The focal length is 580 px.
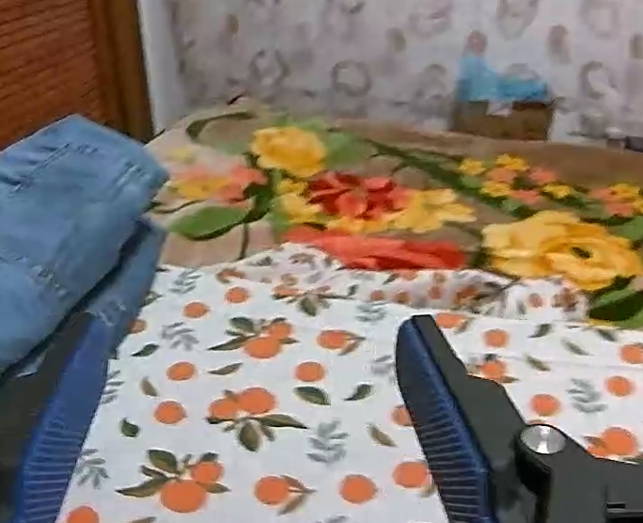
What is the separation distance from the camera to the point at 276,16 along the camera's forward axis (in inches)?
80.13

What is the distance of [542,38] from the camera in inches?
72.56

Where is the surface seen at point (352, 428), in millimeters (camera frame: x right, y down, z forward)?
(23, 119, 402)

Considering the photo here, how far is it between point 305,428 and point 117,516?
0.145m

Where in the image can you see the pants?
[3,261]

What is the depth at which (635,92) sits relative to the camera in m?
1.838

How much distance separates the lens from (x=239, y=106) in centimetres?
155.6

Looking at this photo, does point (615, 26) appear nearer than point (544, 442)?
No

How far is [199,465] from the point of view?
1.209 ft

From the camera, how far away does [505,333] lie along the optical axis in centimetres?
47.3

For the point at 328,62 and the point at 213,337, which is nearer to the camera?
the point at 213,337

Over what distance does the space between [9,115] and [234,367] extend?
749 millimetres

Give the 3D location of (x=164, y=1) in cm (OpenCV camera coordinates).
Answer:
(-62.8, -104.6, 210.7)

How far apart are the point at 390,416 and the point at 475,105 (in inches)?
64.93

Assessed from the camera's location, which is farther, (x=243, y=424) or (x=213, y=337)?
(x=213, y=337)

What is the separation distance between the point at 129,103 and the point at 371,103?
1.090 meters

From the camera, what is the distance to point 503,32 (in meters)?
1.871

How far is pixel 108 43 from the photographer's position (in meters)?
1.154
